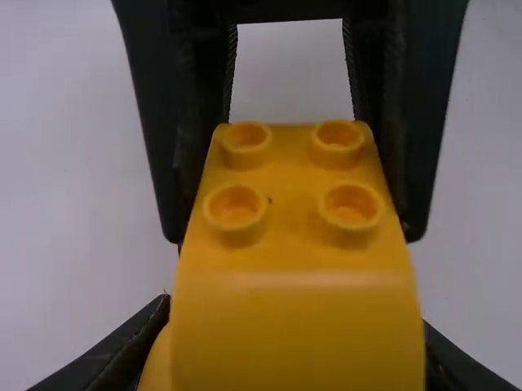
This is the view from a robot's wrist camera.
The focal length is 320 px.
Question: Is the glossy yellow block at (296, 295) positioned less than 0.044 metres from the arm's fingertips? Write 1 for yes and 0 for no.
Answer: 0

